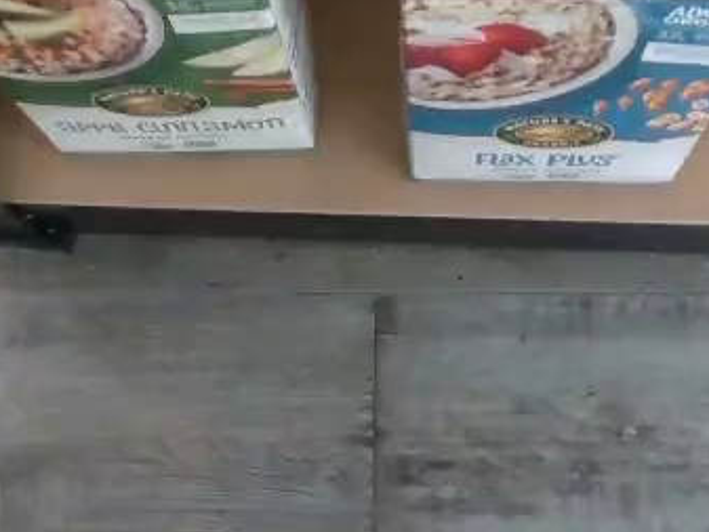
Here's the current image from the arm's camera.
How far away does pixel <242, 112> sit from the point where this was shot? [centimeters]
56.3 centimeters
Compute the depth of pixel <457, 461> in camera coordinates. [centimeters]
67.0 centimeters
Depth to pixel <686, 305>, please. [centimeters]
67.7 centimeters
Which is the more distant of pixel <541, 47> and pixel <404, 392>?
pixel <404, 392>
